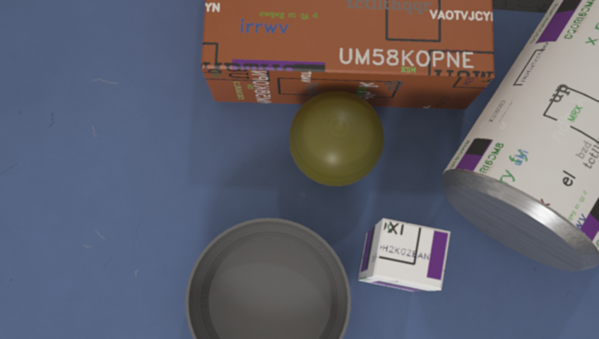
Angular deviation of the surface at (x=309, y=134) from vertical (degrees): 53
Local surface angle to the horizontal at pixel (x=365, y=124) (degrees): 34
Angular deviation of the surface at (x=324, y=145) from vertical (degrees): 64
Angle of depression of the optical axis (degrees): 79
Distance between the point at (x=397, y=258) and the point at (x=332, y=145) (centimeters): 5.3
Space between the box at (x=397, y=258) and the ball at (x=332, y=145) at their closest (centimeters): 2.0
